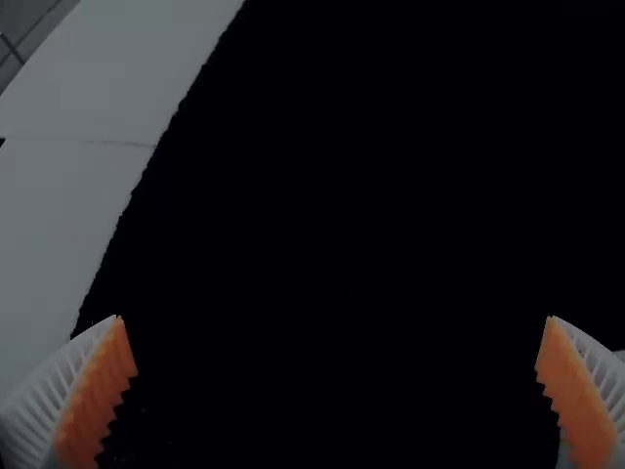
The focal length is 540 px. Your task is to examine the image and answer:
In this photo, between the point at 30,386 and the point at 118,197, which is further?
the point at 118,197

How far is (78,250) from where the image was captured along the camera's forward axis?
0.924ft

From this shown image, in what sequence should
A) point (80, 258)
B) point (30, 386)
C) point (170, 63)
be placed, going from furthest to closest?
1. point (170, 63)
2. point (80, 258)
3. point (30, 386)

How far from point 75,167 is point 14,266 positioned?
83 millimetres

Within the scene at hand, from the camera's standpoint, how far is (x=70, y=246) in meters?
0.283

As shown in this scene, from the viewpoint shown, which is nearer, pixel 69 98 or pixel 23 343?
pixel 23 343

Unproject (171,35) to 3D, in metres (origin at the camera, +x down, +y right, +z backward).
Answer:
(-0.175, -0.142, -0.401)

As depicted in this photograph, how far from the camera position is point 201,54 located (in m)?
0.384

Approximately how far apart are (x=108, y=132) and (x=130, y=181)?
0.055m

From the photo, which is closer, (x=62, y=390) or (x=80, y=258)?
(x=62, y=390)

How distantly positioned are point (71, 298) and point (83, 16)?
1.075ft

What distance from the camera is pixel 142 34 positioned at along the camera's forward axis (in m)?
0.405

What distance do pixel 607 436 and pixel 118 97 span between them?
0.378 m

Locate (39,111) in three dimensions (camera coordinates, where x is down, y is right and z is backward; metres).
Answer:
(-0.105, -0.240, -0.353)

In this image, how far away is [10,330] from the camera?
0.248 metres

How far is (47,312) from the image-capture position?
0.845ft

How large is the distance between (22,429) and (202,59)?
353 mm

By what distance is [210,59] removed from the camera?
357 millimetres

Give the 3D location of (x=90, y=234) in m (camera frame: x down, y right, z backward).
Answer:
(-0.006, -0.149, -0.289)

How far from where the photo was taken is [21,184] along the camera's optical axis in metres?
0.310

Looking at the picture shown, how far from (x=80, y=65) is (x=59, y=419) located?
391mm

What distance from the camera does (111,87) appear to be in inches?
14.37

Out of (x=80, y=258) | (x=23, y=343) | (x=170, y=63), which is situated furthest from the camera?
(x=170, y=63)
